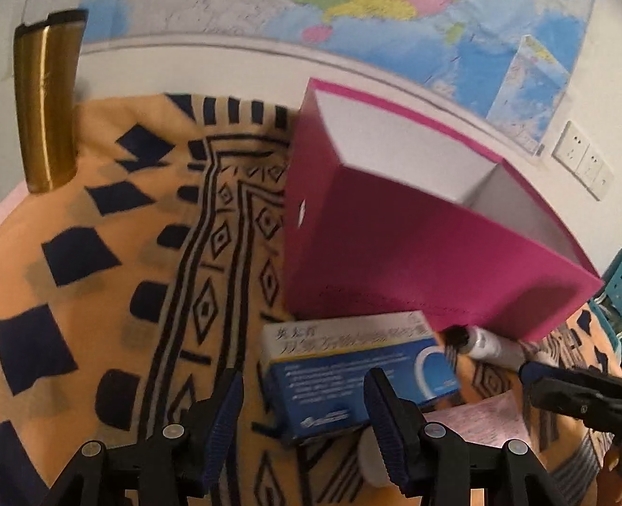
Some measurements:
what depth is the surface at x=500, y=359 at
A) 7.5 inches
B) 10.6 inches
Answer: A) 7.5 inches
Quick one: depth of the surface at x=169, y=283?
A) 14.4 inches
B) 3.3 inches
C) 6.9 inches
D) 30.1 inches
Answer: C) 6.9 inches
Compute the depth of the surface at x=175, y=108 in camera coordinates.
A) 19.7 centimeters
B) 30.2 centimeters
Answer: B) 30.2 centimeters
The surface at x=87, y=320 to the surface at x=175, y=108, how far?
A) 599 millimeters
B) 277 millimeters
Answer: B) 277 millimeters
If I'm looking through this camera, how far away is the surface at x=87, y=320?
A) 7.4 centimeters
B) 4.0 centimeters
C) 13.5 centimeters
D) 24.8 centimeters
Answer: C) 13.5 centimeters
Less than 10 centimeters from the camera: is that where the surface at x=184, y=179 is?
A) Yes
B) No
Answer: B) No
